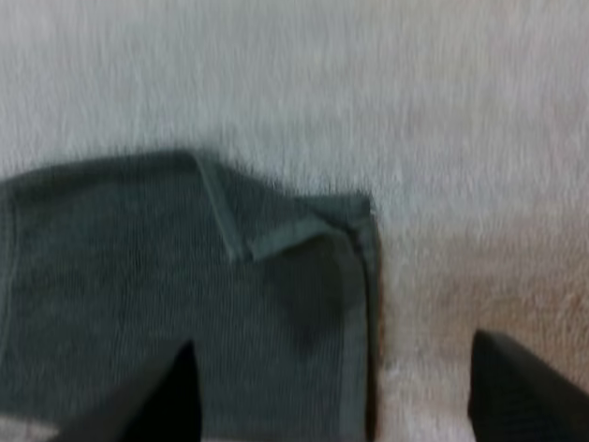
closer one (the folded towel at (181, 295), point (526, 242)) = Point (526, 242).
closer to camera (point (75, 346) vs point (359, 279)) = Point (359, 279).
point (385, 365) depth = 10.3 inches.
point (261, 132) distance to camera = 11.8 inches.
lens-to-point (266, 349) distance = 10.9 inches.
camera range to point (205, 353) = 11.3 inches.
